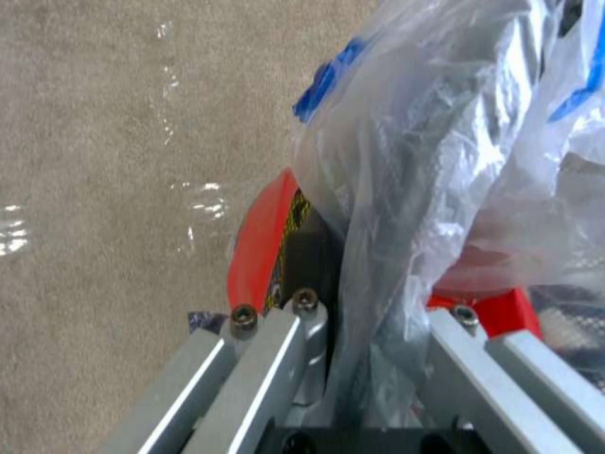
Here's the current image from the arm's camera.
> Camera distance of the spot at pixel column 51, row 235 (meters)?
approximately 0.352 m
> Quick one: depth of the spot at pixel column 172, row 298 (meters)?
approximately 0.394 m
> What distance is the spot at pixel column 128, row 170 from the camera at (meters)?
approximately 0.390 m
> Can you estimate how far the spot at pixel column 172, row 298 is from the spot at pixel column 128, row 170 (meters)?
approximately 0.135 m
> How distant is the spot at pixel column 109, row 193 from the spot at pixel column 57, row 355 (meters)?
approximately 0.149 m
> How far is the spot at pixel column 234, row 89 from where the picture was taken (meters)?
approximately 0.462 m
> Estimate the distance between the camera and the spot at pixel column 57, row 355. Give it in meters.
approximately 0.342 m
